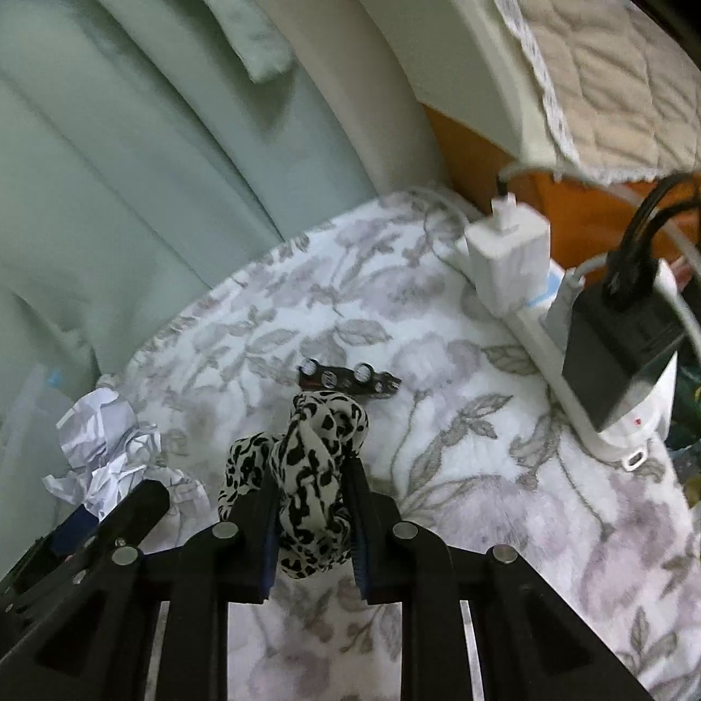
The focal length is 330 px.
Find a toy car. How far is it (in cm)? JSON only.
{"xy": [362, 380], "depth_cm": 20.0}
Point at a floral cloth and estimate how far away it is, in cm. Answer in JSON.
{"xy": [476, 453], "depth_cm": 16.9}
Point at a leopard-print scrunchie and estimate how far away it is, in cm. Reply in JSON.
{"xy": [302, 458], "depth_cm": 9.9}
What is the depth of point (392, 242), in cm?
29.7
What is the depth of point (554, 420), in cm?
14.9
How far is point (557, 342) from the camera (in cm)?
14.2
